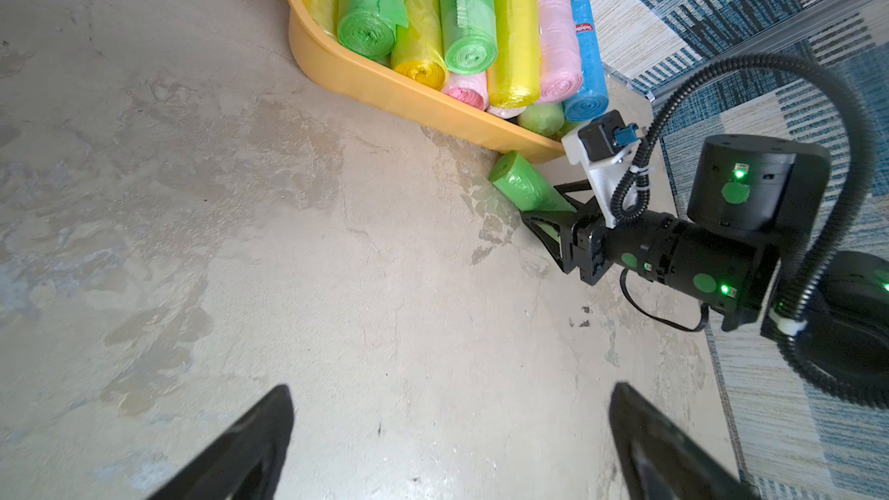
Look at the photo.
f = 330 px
Q: What's the lateral misalignment of the green roll @ (372, 10) relative to the jaws, in inches? Roughly is fine. Number only. Count right as positive.
A: -2
Q: Where does the green roll @ (372, 10) lie vertically with respect to the gripper's line of approach, according to the wrist camera, in inches? Roughly is fine. Number only. Use signs: + is down.
A: -4
Q: Give the along-axis distance from the fingertip plane to the green roll @ (372, 10). [inches] Roughly is fine. Number only.
A: 8
